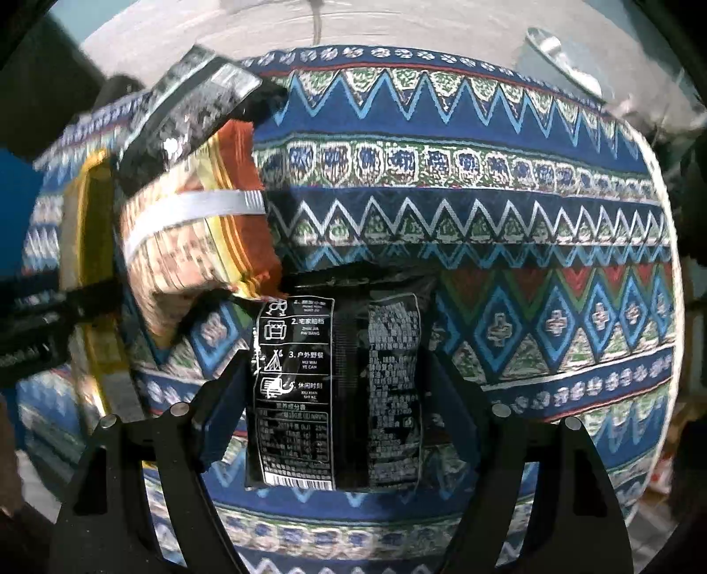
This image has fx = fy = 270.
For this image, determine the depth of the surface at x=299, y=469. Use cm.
8.2
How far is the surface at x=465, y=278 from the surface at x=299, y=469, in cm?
10.1
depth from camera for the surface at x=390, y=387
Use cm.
9.1
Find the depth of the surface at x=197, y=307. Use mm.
117
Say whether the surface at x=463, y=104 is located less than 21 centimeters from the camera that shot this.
yes
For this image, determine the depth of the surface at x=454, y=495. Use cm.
9.4
